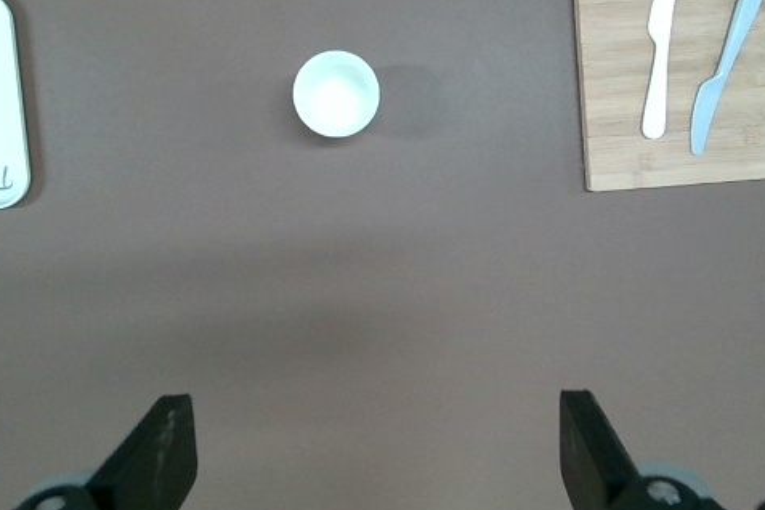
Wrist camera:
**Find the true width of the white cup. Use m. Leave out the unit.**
0.076

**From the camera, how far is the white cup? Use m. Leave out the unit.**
0.569

